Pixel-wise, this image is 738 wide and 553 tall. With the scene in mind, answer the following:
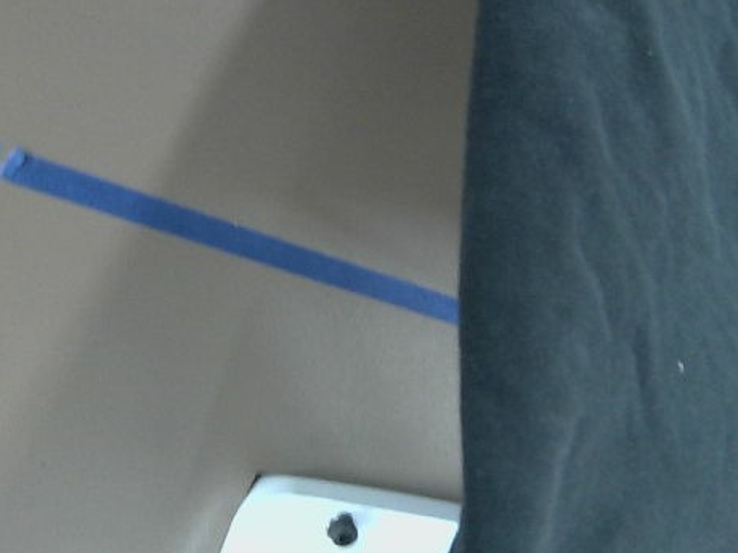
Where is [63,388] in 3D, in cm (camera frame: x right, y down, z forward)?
(-10.0, 3.7, 24.8)

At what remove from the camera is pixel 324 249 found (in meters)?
0.257

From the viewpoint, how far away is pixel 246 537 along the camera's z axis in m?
0.281

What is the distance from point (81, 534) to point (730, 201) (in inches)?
10.11

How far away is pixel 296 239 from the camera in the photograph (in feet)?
0.829

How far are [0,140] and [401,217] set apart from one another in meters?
0.125

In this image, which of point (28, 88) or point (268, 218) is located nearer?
point (28, 88)

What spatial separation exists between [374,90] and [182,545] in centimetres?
17.9

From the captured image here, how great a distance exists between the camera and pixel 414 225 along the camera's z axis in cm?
26.2

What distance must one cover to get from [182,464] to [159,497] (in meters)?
0.015

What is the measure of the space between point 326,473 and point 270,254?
0.091 m

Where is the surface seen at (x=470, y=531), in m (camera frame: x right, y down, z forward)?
(0.024, 0.061, 0.177)

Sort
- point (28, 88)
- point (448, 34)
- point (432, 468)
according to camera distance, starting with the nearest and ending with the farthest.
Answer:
point (28, 88) < point (448, 34) < point (432, 468)

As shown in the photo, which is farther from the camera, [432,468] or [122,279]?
[432,468]

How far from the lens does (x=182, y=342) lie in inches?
9.99

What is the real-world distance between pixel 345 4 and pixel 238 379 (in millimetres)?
130

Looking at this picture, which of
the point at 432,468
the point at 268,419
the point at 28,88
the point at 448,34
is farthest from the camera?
the point at 432,468

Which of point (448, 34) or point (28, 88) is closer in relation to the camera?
point (28, 88)

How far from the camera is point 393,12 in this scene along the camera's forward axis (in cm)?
23.2

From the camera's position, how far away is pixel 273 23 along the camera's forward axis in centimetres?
22.7

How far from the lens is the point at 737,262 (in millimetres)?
255

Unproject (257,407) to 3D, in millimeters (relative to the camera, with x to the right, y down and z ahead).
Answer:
(-40, 47, 268)

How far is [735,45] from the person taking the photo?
0.254m
